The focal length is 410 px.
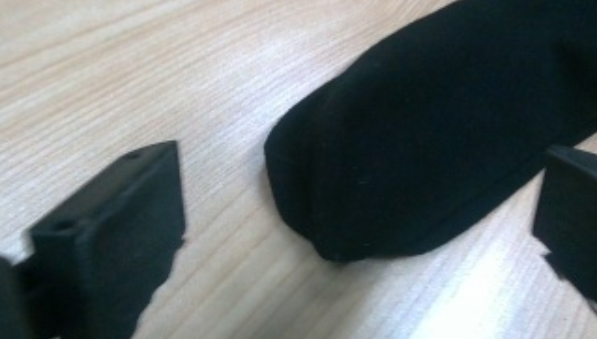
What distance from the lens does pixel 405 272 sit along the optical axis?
142mm

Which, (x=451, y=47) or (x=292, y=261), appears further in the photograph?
(x=451, y=47)

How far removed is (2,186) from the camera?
0.442 ft

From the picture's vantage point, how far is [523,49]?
184 mm

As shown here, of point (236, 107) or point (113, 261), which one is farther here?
point (236, 107)

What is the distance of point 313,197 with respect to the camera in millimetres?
141

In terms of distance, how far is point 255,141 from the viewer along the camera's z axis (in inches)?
6.06

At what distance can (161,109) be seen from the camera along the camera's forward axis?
0.153 m

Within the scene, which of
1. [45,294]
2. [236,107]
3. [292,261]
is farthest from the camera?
[236,107]

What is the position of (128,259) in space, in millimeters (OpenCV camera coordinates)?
(-30, 16, 74)

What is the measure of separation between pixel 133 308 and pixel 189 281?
0.055 meters

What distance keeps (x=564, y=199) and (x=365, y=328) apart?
7.5 cm

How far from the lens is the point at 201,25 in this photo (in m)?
0.172

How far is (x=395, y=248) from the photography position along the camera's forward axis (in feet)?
0.472

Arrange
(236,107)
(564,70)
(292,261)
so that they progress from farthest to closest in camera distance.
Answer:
(564,70), (236,107), (292,261)

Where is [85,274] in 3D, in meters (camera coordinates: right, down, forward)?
(-0.032, 0.016, 0.064)

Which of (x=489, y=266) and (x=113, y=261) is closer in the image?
(x=113, y=261)

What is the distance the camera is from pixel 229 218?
14.1 centimetres

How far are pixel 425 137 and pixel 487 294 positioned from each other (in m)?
0.062

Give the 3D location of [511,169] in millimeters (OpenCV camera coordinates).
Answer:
(89, 0, 163)

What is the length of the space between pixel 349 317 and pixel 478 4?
0.161 meters

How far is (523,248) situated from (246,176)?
0.356ft

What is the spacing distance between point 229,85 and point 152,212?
0.297 ft
